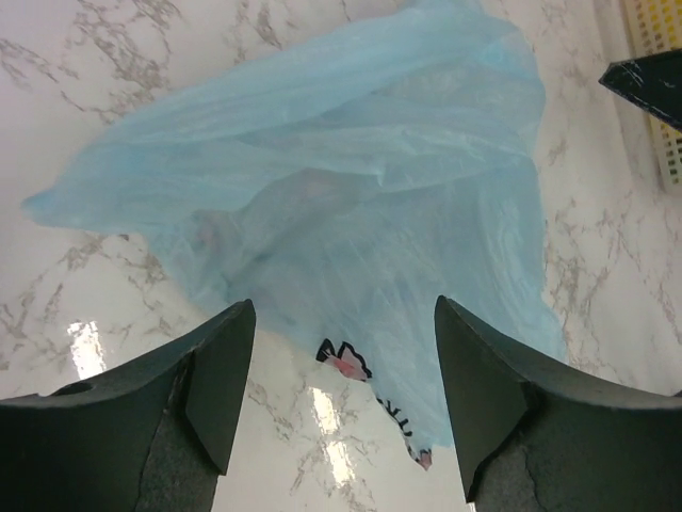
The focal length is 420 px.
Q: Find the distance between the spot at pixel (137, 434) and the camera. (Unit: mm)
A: About 68 mm from the camera.
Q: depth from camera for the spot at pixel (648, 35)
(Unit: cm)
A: Roughly 45.6 cm.
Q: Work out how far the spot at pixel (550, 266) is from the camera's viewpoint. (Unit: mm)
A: Its depth is about 411 mm.
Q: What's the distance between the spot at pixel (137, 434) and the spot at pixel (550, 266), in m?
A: Close to 0.417 m.
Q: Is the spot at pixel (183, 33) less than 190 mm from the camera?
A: no
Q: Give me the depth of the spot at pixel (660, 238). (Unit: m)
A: 0.483 m.
